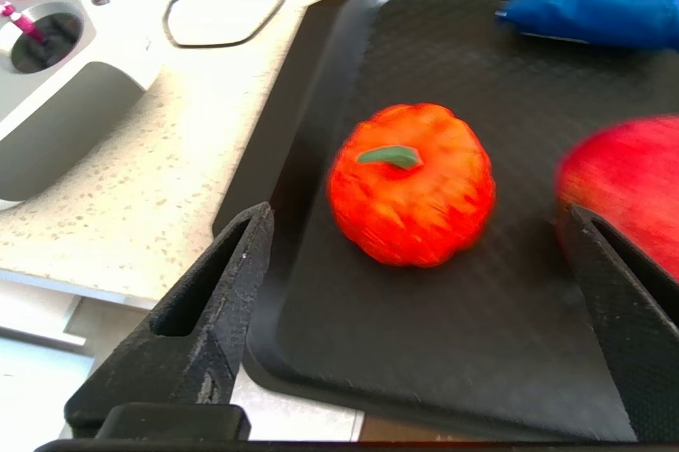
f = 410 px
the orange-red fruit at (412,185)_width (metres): 0.079
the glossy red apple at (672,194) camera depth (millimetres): 153
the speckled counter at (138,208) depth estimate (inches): 10.4
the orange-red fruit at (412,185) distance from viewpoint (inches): 7.1
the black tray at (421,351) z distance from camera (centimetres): 20.6
